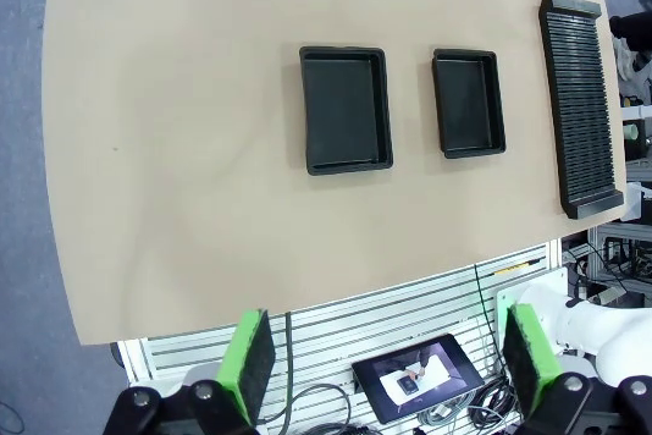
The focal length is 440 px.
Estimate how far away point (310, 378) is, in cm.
81.0
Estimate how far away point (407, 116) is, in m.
0.73
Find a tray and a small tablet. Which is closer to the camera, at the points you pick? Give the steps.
Tray: pixel (346, 97), depth ≈ 68.1 cm
Small tablet: pixel (408, 380), depth ≈ 83.3 cm
Comparison: 68.1 < 83.3
Closer: tray
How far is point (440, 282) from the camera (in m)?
0.93
